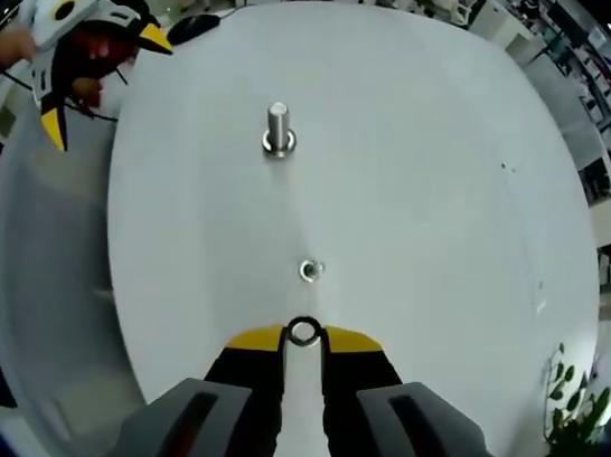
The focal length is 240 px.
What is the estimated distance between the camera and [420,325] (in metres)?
0.220

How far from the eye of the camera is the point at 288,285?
21.9cm

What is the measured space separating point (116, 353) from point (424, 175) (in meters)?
0.428

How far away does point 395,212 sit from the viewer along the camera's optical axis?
246mm

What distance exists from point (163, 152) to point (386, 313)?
30.9 cm

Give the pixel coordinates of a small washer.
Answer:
[315,325]

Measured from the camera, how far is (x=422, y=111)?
0.290 m

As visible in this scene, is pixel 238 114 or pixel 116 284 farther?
pixel 238 114

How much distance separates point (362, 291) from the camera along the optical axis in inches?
8.82

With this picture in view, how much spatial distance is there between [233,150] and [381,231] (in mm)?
183

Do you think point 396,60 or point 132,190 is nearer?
point 132,190

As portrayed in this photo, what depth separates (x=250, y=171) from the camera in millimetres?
242

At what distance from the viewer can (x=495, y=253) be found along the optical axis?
0.818 feet

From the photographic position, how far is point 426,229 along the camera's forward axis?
24.6 cm

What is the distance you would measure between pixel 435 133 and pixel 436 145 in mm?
23

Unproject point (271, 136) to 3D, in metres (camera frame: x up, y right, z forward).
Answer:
(0.090, -0.033, 0.219)

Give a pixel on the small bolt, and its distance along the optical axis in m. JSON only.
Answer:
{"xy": [310, 269], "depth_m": 0.223}

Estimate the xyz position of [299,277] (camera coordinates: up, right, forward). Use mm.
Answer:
(-47, -6, 222)

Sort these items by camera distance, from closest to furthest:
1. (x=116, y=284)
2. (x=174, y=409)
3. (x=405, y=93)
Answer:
(x=174, y=409), (x=116, y=284), (x=405, y=93)

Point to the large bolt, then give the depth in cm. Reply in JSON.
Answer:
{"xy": [279, 131], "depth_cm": 20.5}
